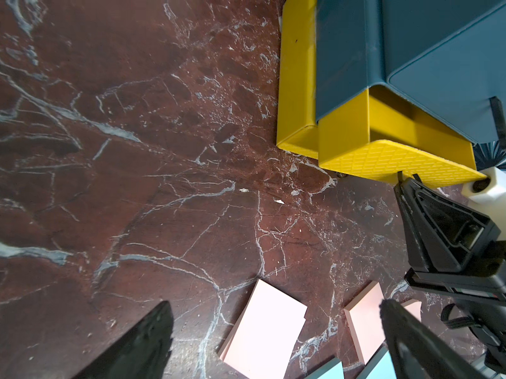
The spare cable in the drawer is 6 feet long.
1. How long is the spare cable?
The spare cable is 6 feet long.
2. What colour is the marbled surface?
Reddish brown with pale veins
3. Need to align with the pink note @ (263, 331): what's my horizontal and vertical correction?
1.5 cm to the left and 14.6 cm down in the gripper's own frame.
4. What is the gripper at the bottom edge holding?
Nothing
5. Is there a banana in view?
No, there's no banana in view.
